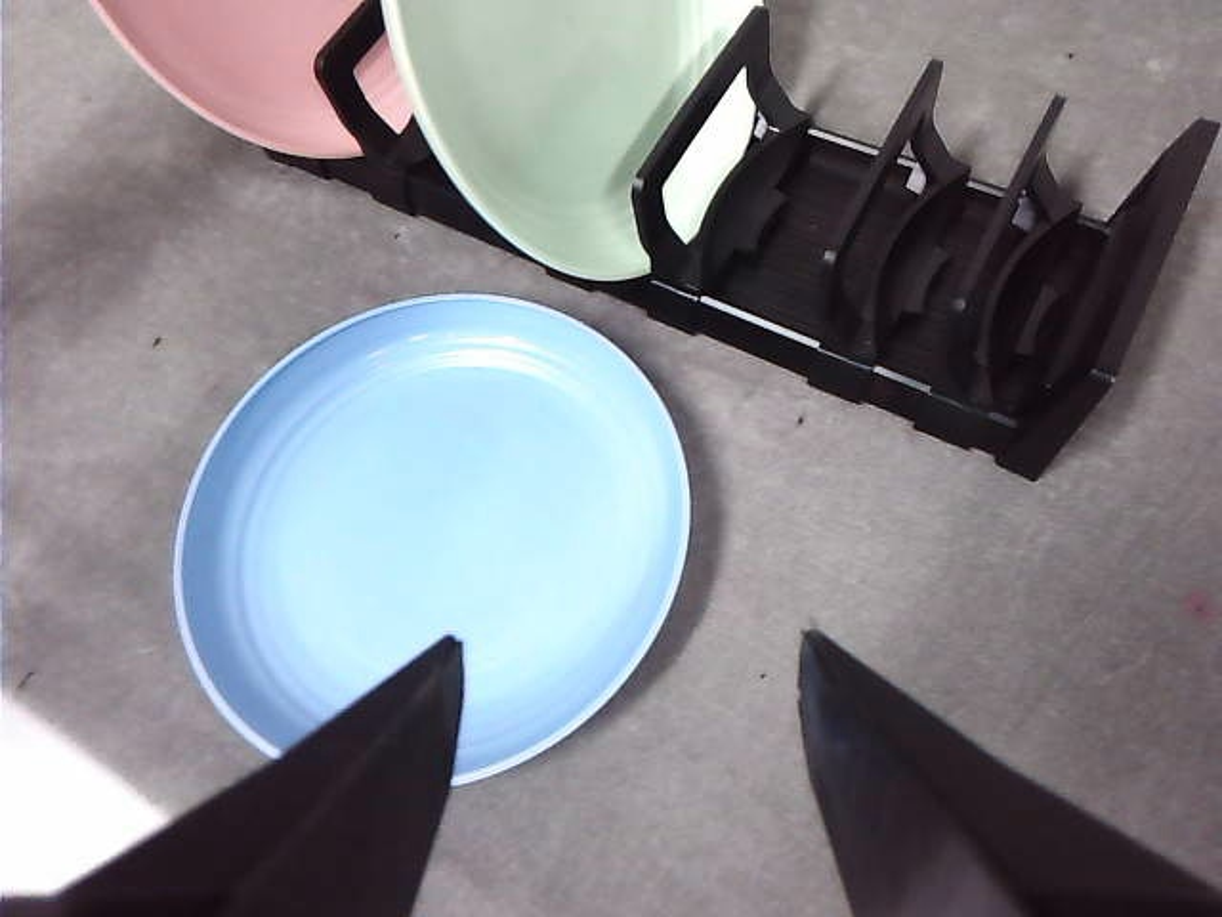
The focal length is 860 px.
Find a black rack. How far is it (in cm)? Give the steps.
Pixel: (969, 306)
Edges: (679, 110), (1142, 309)
Size in the image = sqrt((1142 - 679)^2 + (309 - 110)^2) = 504 px
True size ≈ 17.9 cm
Depth = focal length * true size / size in the image = 860 * 17.9 / 504 = 30.5 cm
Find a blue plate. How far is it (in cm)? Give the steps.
Pixel: (455, 467)
Edges: (187, 495), (680, 571)
Size in the image = sqrt((680 - 187)^2 + (571 - 495)^2) = 499 px
True size ≈ 19.7 cm
Depth = focal length * true size / size in the image = 860 * 19.7 / 499 = 34.0 cm
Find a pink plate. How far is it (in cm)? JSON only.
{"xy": [235, 58], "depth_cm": 38.3}
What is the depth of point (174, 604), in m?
0.357
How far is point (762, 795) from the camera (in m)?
0.304
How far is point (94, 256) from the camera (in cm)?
44.0
